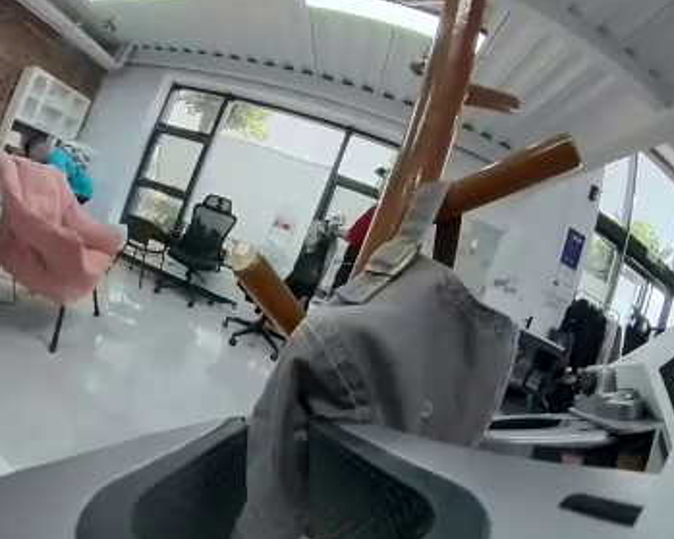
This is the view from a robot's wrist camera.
1. Find the distance between the point at (410, 68) and the camera.
1.96 metres.
2. Find the distance between the point at (284, 24) and the camera.
2.26 metres.
3. Find the distance between the slanted peg @ (512, 174) and the camera.
0.13 metres.
4. Find the distance between the point at (354, 72) and the camera.
2.80 metres.
5. Find the distance between the point at (103, 234) and the camera.
1.39 metres.
6. Find the distance between the point at (228, 203) and the camera.
3.08 metres.
